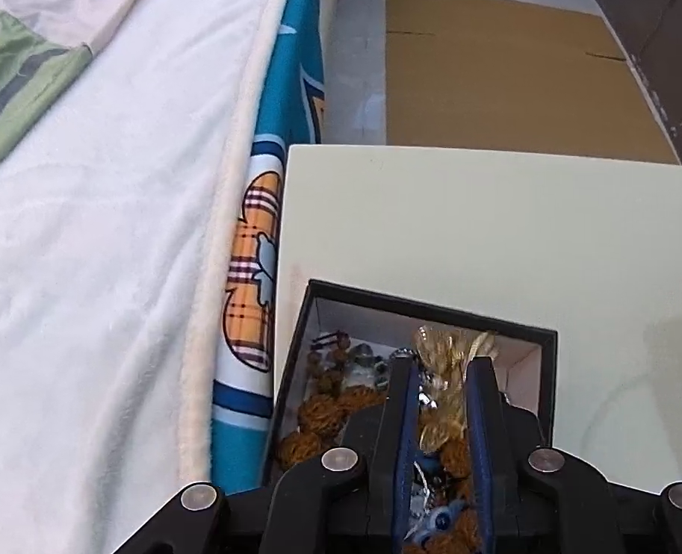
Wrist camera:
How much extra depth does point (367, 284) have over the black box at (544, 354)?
Point (367, 284) is 3.0 inches farther back.

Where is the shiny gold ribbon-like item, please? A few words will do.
Inside the open black box

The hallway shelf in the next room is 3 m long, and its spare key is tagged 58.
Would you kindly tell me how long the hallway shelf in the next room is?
The hallway shelf is 3 m long.

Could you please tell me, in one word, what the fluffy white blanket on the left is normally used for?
Warmth

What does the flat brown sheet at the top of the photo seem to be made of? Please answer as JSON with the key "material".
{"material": "cardboard"}

